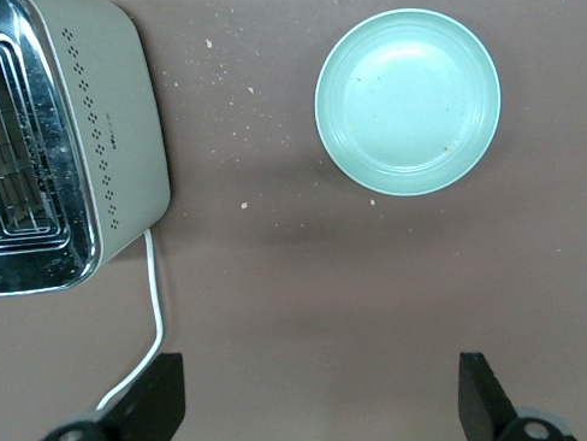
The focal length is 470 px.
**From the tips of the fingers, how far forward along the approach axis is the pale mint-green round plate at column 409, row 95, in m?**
about 0.363 m

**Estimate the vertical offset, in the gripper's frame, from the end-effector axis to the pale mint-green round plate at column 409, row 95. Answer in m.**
up 0.130 m

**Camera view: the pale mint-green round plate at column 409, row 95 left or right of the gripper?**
right

